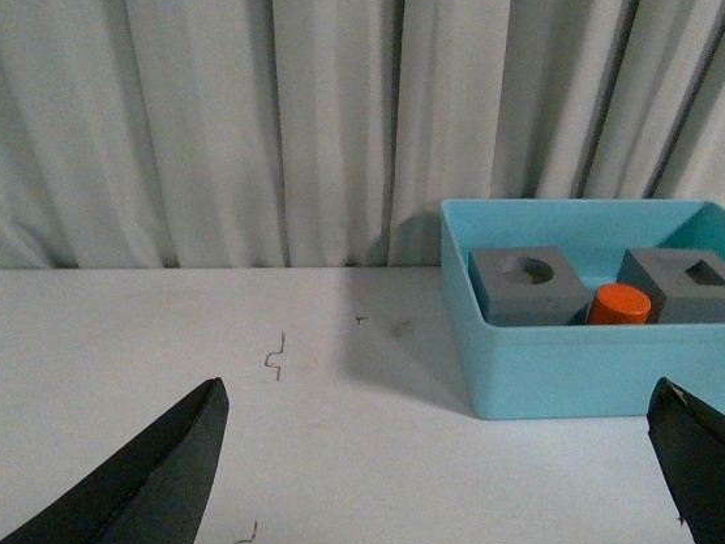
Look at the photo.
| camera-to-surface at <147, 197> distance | 598 millimeters |
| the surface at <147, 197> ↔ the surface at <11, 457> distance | 297 millimeters |
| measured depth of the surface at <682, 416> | 88 millimeters |
